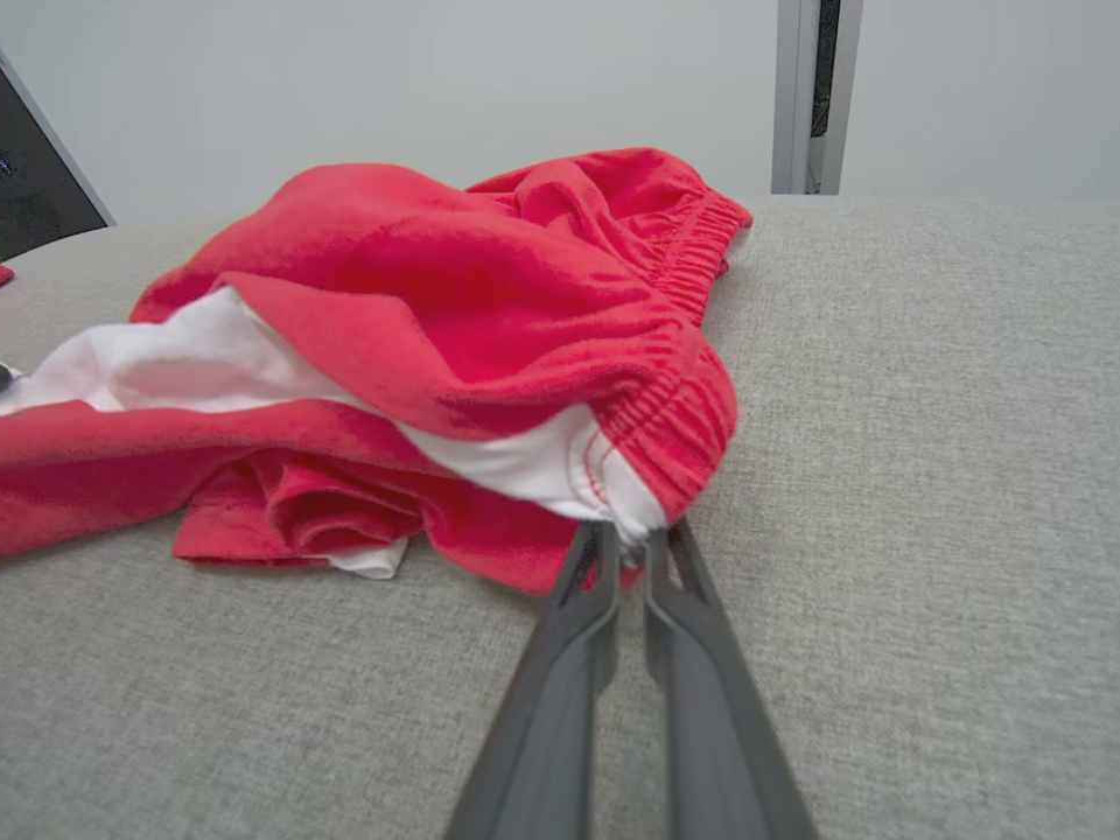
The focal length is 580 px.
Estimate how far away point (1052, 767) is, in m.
0.099
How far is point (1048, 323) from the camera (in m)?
0.189
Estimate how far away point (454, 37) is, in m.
0.563
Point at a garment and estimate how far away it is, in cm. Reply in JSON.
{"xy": [455, 310], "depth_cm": 11.7}
